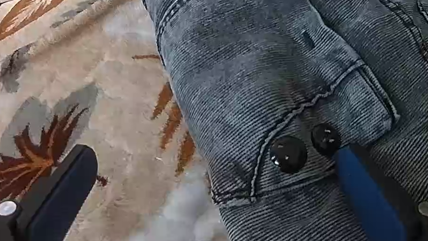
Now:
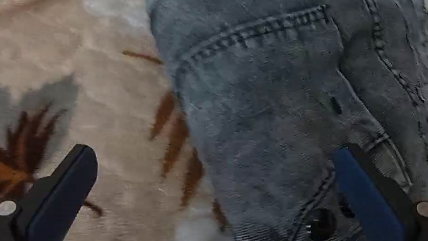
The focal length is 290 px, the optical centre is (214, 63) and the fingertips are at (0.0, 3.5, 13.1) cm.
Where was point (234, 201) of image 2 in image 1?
[203, 142]
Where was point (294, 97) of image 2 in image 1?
[258, 35]
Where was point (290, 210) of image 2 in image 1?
[250, 138]
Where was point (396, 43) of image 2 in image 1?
out of view
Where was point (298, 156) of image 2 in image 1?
[257, 84]
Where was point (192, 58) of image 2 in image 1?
[164, 21]
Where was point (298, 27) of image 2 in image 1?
out of view
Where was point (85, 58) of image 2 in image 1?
[104, 68]
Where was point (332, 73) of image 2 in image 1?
[303, 8]
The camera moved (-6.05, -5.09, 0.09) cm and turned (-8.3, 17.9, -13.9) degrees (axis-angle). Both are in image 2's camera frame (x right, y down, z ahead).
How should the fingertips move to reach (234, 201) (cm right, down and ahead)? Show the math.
Same point in image 1: (203, 142)
Lens distortion: significant, but it mostly cancels in the depth
Without the rotation = (203, 142) rotated by (8.3, -17.9, 13.9) degrees = (96, 86)
Disparity in x = 96 - 234 = -138 px
Pixels from centre = 96 - 214 = -118 px
Depth = (focal length * move right - pixels from centre * move ahead) / disparity = (290 * (-6.05) - (-118) * 0.09) / (-138) = (-1754.5 - (-10.62)) / (-138) = -1743.88 / (-138) = 12.6 cm
Right of the camera ≈ 0.9 cm
Down from the camera ≈ 6.5 cm
Offset = (right, down, depth) - fingertips = (0.9, 6.5, 12.6) - (0.0, 3.5, 13.1) = (0.9, 3.0, -0.5) cm
Would closing now pinch that exact spot? no
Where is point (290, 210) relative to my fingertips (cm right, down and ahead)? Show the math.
Same point in image 1: (250, 138)
Lens distortion: significant, but it mostly cancels in the depth
Without the rotation = (250, 138) rotated by (8.3, -17.9, 13.9) degrees = (146, 91)
Disparity in x = 146 - 290 = -144 px
Pixels from centre = 146 - 214 = -68 px
Depth = (focal length * move right - pixels from centre * move ahead) / disparity = (290 * (-6.05) - (-68) * 0.09) / (-144) = (-1754.5 - (-6.12)) / (-144) = -1748.38 / (-144) = 12.1 cm
Right of the camera ≈ 3.6 cm
Down from the camera ≈ 7.0 cm
Offset = (right, down, depth) - fingertips = (3.6, 7.0, 12.1) - (0.0, 3.5, 13.1) = (3.6, 3.5, -1.0) cm
Would closing now pinch that exact spot? no
